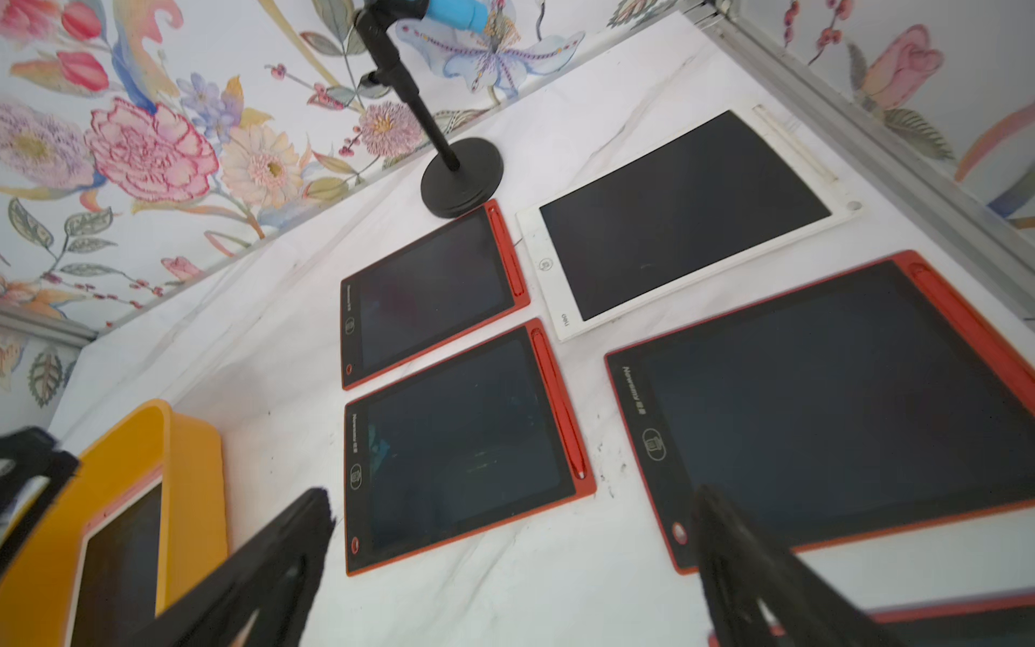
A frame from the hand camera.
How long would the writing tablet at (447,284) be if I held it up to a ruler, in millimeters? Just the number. 224
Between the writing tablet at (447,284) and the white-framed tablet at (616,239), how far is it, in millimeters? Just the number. 182
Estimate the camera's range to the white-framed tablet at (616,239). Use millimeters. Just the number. 347
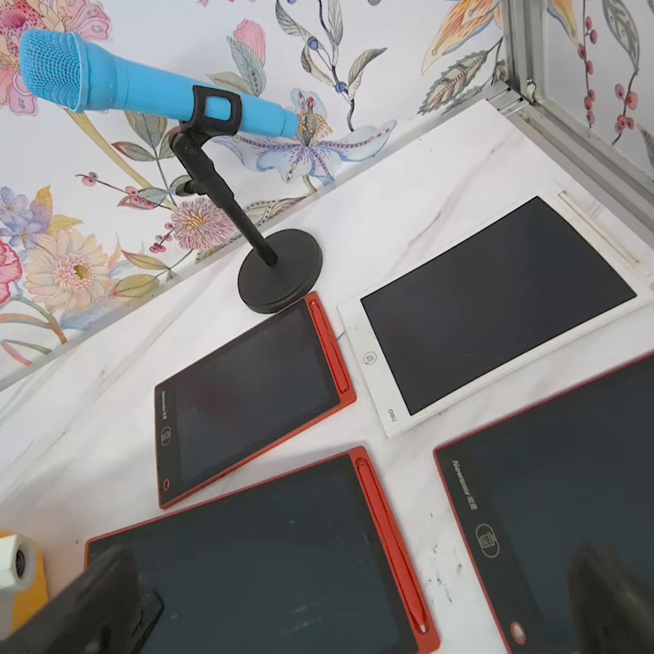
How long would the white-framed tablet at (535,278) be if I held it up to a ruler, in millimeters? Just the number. 254
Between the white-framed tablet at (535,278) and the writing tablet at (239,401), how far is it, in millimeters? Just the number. 316
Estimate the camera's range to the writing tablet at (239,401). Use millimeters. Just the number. 458
